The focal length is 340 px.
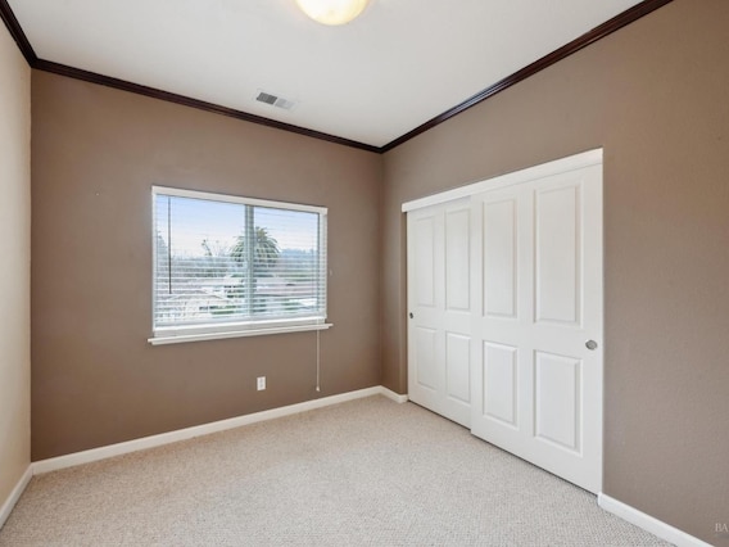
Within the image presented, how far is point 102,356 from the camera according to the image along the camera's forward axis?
2434mm

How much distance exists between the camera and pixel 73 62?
2.25m

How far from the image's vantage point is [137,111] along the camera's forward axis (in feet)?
8.45

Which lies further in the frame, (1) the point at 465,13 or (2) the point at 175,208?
(2) the point at 175,208

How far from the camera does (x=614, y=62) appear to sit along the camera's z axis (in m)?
2.05

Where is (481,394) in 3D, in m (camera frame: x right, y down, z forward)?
(0.96, 1.00, 2.86)

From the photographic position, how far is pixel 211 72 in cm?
243

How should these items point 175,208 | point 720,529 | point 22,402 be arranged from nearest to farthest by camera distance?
point 720,529
point 22,402
point 175,208

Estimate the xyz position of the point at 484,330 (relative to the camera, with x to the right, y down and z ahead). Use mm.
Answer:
(979, 470, 2866)

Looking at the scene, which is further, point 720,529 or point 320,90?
point 320,90

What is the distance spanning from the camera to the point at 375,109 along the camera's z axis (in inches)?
120

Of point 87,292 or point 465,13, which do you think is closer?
point 465,13

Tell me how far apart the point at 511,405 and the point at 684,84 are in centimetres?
218

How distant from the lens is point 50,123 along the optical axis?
2264 mm

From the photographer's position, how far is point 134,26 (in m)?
1.97

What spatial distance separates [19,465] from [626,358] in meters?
3.67

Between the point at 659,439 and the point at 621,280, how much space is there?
2.77ft

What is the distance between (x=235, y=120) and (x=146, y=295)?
1682 millimetres

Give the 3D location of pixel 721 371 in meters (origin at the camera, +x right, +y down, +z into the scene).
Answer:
(1.66, 0.46, 1.67)

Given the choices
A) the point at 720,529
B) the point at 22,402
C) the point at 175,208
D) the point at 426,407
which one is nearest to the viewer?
the point at 720,529

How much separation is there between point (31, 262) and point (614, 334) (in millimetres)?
3710

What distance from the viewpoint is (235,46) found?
2.17m

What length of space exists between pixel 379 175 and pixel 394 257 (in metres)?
0.99
